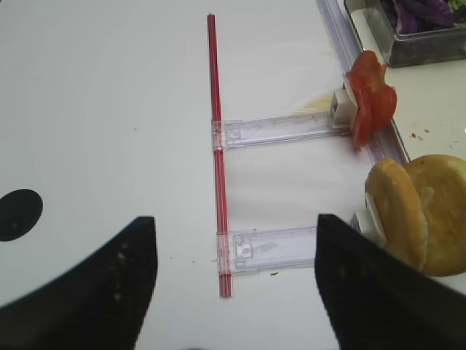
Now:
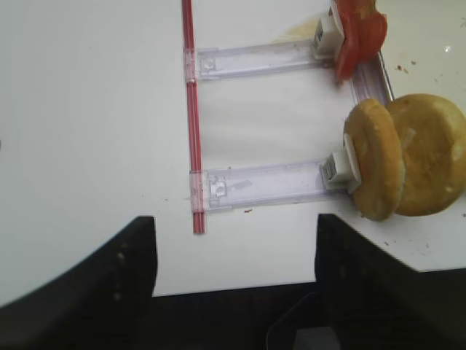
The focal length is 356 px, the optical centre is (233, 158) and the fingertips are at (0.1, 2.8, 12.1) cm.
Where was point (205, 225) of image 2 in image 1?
[232, 288]
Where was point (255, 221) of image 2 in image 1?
[281, 284]
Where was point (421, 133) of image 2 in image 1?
[439, 191]
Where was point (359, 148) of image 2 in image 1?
[381, 206]
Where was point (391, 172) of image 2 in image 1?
[413, 225]
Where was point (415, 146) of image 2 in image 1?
[435, 204]
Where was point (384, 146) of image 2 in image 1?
[404, 199]
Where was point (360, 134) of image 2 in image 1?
[380, 192]
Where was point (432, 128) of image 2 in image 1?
[449, 185]
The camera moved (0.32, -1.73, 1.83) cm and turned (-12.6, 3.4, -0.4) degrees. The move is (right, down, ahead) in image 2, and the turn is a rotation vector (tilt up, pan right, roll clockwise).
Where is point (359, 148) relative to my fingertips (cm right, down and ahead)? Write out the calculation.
Match in image 1: (381, 206)
Lens distortion: small
Without the rotation = (381, 206) rotated by (12.6, -3.4, 0.4) degrees = (356, 128)
Parallax in y = 128 - 148 = -20 px
Pixels from centre = 128 - 158 = -30 px
Depth = (focal length * move down - pixels from centre * move ahead) / parallax = (356 * (-1.73) - (-30) * 1.83) / (-20) = (-615.88 - (-54.9)) / (-20) = -560.98 / (-20) = 28.0 cm
Right of the camera = (x - centre x) * depth / focal length = (359 - 233) * 28.0 / 356 = 9.9 cm
Down from the camera = (y - centre y) * depth / focal length = (148 - 158) * 28.0 / 356 = -0.8 cm
From the fingertips = (right, down, depth) - fingertips = (9.9, -0.8, 28.0) - (0.1, 2.8, 12.1) = (9.8, -3.6, 15.9) cm
Between the fingers? no
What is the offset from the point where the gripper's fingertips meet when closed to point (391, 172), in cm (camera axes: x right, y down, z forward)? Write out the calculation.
Match in image 1: (413, 225)
Lens distortion: small
Without the rotation = (413, 225) rotated by (12.6, -3.4, 0.4) degrees = (384, 146)
Parallax in y = 146 - 172 = -26 px
Pixels from centre = 146 - 158 = -12 px
Depth = (focal length * move down - pixels from centre * move ahead) / parallax = (356 * (-1.73) - (-12) * 1.83) / (-26) = (-615.88 - (-21.96)) / (-26) = -593.92 / (-26) = 22.8 cm
Right of the camera = (x - centre x) * depth / focal length = (391 - 233) * 22.8 / 356 = 10.1 cm
Down from the camera = (y - centre y) * depth / focal length = (172 - 158) * 22.8 / 356 = 0.9 cm
From the fingertips = (right, down, depth) - fingertips = (10.1, 0.9, 22.8) - (0.1, 2.8, 12.1) = (10.0, -1.9, 10.7) cm
Between the fingers? no
